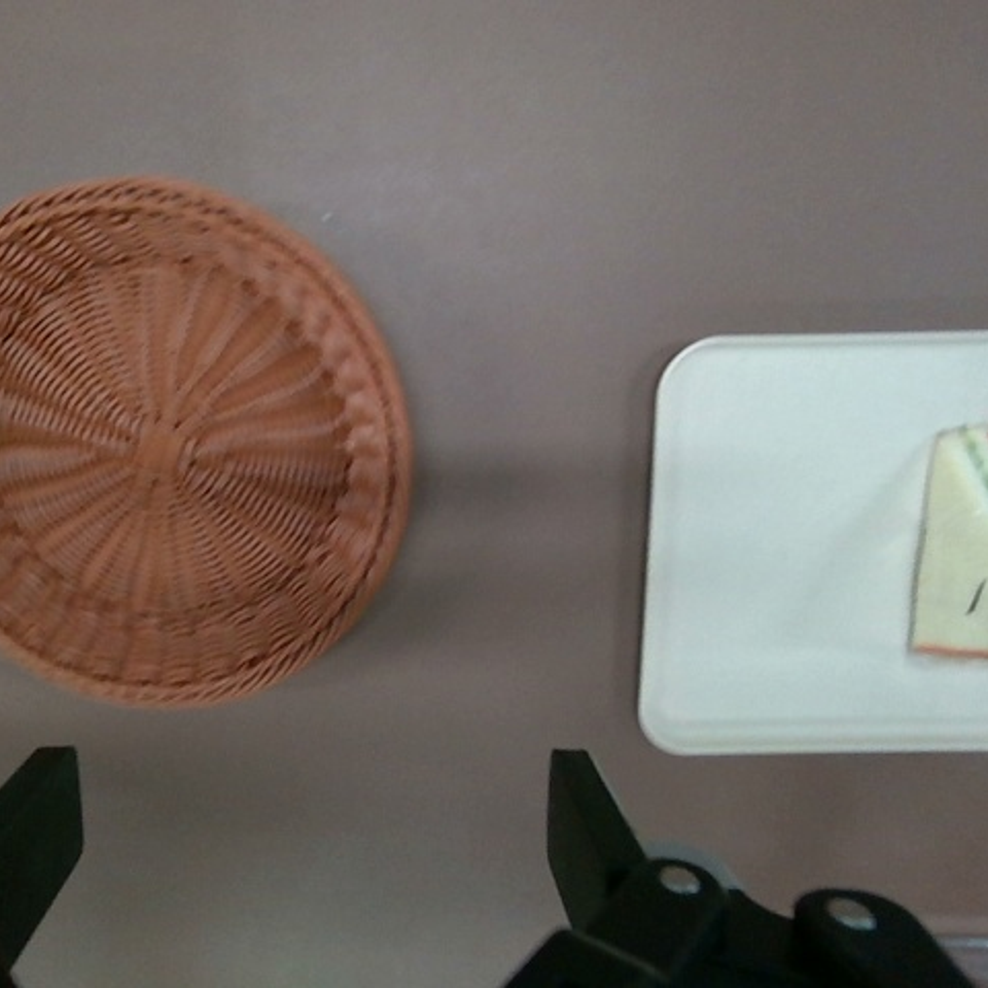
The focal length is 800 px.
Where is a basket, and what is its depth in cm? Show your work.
Position in the image: (149, 443)
Endpoints: (146, 182), (146, 702)
Size in the image = 702 - 182 = 520 px
Real size ≈ 28.8 cm
Distance = focal length · real size / size in the image = 800 · 28.8 / 520 = 44.3 cm
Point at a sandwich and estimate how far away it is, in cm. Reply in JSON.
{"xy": [976, 546], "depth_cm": 48.6}
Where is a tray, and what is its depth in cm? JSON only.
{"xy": [766, 536], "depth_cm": 48.9}
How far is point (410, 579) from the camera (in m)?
0.503
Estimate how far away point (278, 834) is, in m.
0.549
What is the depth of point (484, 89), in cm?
43.7
